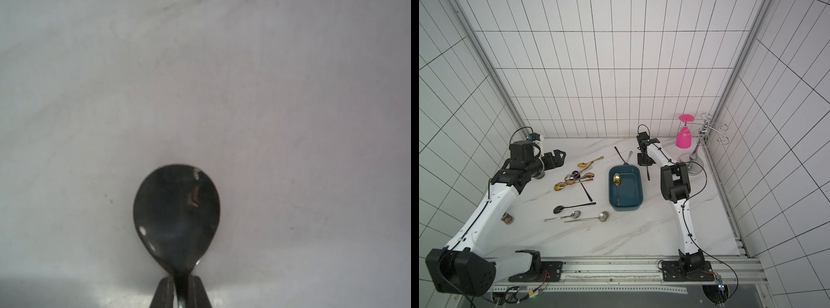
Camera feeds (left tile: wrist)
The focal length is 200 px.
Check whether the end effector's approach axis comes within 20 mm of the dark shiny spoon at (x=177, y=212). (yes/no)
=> No
